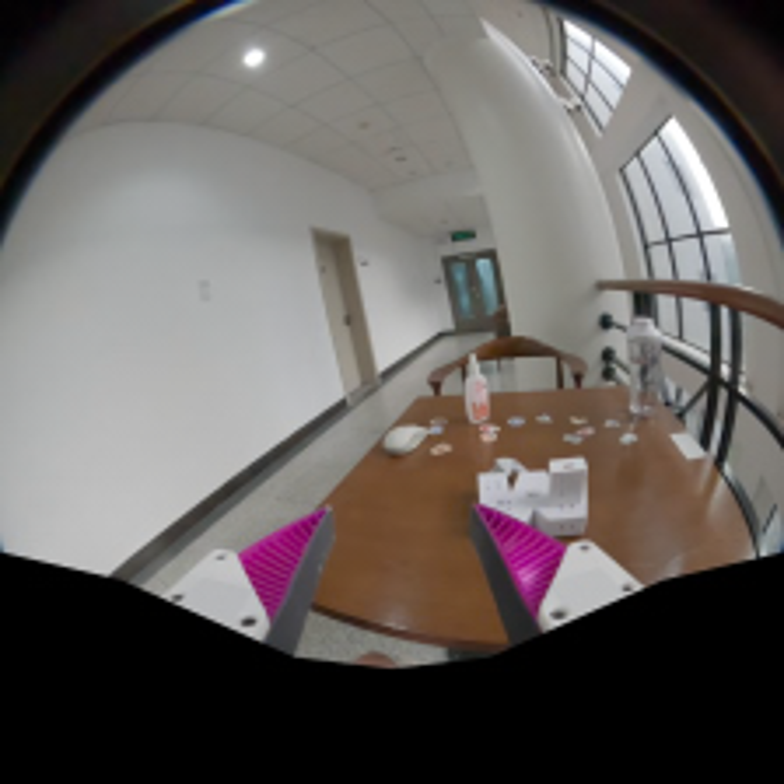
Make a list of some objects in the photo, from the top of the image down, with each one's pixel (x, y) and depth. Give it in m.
- beige door: [330, 285]; 3.622 m
- clear plastic water bottle: [642, 337]; 0.436 m
- brown wooden chair: [505, 348]; 1.273 m
- white computer mouse: [400, 439]; 0.596 m

